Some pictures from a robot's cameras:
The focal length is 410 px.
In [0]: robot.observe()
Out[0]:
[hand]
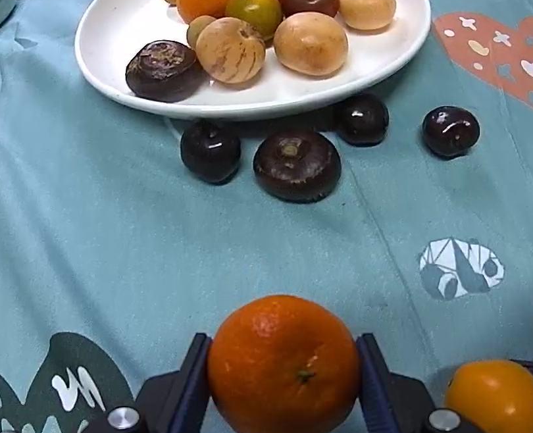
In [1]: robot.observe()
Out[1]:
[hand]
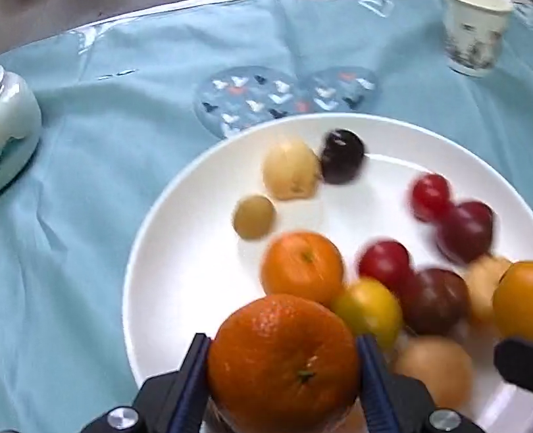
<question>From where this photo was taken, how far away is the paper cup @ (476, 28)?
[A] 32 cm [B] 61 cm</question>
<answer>[A]</answer>
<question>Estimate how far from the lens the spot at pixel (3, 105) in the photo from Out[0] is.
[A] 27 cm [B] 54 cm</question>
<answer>[A]</answer>
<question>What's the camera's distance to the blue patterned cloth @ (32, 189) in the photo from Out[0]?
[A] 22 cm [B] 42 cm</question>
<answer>[A]</answer>
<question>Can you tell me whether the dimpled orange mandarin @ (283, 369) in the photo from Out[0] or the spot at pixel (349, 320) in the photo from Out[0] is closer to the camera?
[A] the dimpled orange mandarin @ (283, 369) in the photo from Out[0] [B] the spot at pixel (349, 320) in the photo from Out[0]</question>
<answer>[A]</answer>
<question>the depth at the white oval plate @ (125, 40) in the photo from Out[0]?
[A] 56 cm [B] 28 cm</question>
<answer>[B]</answer>
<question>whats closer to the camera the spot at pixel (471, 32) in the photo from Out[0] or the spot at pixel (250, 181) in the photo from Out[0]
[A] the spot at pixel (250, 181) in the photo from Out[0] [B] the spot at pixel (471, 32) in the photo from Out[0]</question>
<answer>[A]</answer>
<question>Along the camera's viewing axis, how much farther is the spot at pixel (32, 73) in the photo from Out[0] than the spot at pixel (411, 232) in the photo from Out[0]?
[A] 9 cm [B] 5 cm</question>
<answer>[A]</answer>
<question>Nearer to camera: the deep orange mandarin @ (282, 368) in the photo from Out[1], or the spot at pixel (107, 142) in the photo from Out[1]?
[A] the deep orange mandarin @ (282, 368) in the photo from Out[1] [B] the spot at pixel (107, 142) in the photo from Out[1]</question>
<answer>[A]</answer>
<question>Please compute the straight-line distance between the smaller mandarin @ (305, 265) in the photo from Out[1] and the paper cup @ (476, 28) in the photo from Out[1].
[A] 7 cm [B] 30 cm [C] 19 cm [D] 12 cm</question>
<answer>[B]</answer>
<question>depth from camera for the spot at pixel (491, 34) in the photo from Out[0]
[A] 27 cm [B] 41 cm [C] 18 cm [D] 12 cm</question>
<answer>[A]</answer>
